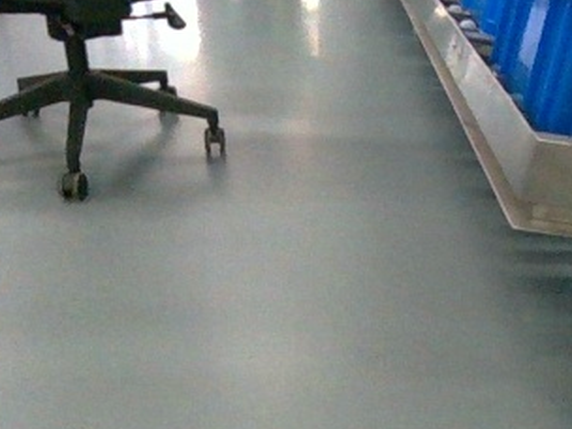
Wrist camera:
1. Please tell me the depth of point (38, 162) as seen from the camera. A rough figure will do.
I'd say 1.8 m.
2. Can you measure point (497, 89) to point (175, 147)? A rough figure will do.
I'd say 1.1 m.
3. Work out how far point (38, 162) is from point (548, 160). A rough figure will do.
Close to 1.3 m.
4. whats closer to the camera point (548, 160) or point (79, 95)
Point (548, 160) is closer.
5. Compare point (533, 162) with point (175, 147): which one is closer to the camera?
Point (533, 162) is the nearer one.
6. Where along the depth axis is point (49, 81), counting from the camera? A rough figure will do.
The camera is 1.8 m from point (49, 81).
7. Could you work out the distance between point (49, 81) and point (79, 95)? A rough figure will do.
I get 0.1 m.
